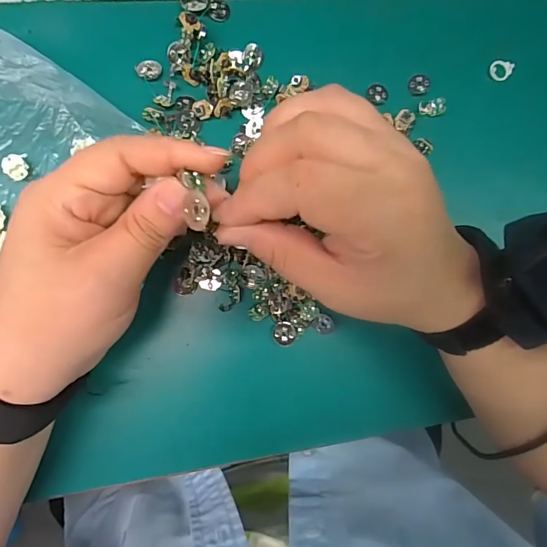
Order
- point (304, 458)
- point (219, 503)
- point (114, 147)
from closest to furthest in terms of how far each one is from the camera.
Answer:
point (114, 147), point (219, 503), point (304, 458)

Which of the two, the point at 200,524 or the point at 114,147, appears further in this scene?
the point at 200,524

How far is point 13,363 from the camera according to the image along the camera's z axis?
0.540ft

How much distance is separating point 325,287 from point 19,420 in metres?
0.145

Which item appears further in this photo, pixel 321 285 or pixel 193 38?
pixel 193 38

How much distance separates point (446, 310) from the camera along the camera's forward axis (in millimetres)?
188

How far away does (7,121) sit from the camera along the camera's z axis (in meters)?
0.255

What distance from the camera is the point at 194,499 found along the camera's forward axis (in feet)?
0.940

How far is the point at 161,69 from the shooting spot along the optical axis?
0.268 metres

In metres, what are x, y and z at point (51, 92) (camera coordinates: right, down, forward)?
(-0.111, -0.090, 0.207)

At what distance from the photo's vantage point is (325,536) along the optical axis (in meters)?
0.234

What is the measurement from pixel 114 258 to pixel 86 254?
1.0cm

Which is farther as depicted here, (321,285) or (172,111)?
(172,111)

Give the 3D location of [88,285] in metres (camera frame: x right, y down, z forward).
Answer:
(-0.071, 0.005, 0.159)

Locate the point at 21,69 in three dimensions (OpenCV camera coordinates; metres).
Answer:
(-0.127, -0.103, 0.209)

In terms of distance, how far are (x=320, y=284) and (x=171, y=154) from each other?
0.080 metres

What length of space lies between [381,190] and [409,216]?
1.4 centimetres

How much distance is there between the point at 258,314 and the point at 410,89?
19.1cm

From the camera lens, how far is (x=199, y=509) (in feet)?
0.895

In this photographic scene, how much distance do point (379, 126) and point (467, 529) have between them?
237mm

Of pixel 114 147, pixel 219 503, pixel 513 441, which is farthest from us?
pixel 219 503

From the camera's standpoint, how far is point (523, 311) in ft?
0.562

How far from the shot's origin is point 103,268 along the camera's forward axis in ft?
0.528
